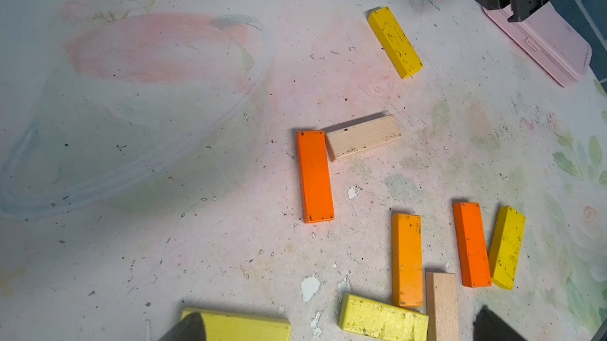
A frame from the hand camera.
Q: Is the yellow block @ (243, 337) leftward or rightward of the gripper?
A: left
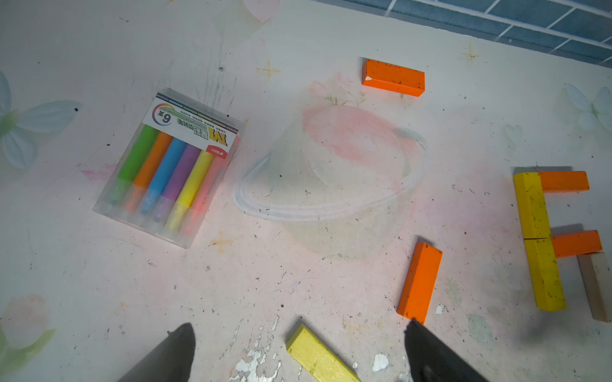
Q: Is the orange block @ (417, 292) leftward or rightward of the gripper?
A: right
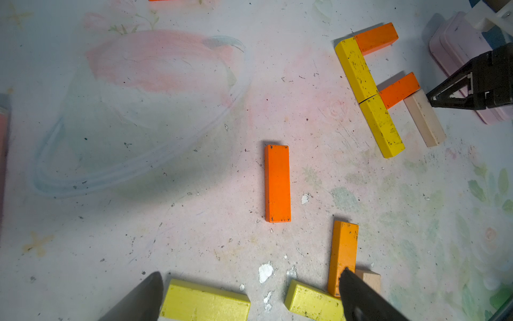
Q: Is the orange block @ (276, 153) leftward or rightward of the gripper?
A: right
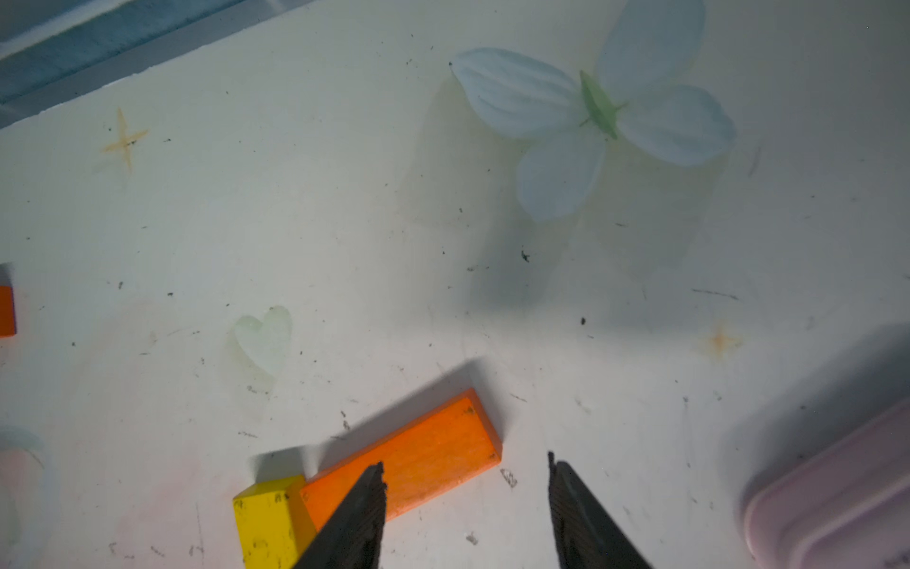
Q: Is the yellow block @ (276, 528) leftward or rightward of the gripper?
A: left
